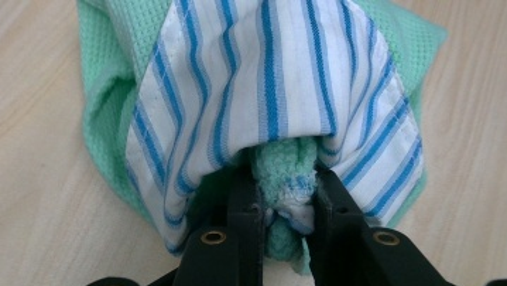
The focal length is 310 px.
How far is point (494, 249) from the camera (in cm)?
15.2
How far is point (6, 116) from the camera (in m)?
0.14
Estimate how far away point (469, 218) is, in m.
0.15
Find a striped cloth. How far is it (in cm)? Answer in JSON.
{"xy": [271, 70], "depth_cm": 7.3}
